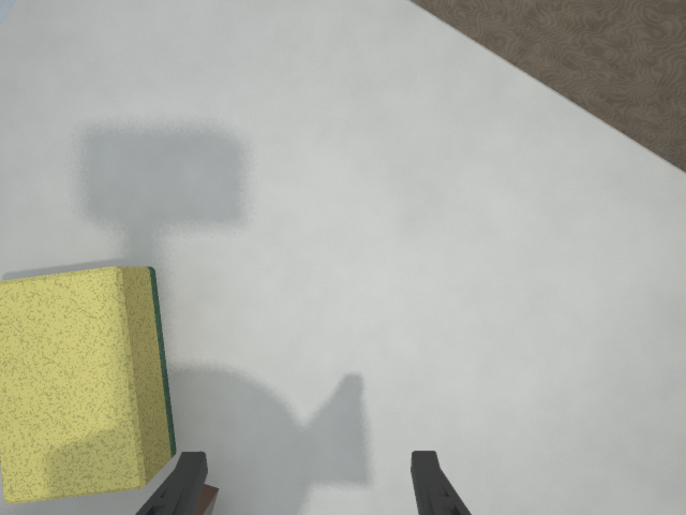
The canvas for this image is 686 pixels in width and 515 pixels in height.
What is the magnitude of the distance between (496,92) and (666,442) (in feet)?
0.650

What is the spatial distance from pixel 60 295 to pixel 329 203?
0.434 feet

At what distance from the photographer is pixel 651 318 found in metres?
0.244

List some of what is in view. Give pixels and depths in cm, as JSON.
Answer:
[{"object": "sponge", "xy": [83, 384], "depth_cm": 21.2}]

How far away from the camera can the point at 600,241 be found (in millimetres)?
246

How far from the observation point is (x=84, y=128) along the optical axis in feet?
0.835

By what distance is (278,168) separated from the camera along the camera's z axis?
9.89 inches

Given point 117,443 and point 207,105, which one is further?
point 207,105

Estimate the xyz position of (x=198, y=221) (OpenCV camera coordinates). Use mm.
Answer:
(-76, -19, 252)

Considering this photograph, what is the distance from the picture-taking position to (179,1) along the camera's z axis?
10.02 inches

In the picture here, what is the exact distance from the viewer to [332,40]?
252mm

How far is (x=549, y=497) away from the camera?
9.61 inches

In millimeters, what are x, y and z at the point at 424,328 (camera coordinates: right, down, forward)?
(42, 37, 247)

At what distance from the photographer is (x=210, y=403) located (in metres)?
0.250

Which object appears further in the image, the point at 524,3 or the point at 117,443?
the point at 524,3

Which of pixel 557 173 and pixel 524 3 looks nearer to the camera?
pixel 557 173

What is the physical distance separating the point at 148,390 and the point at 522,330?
187 millimetres

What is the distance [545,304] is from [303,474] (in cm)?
15.2
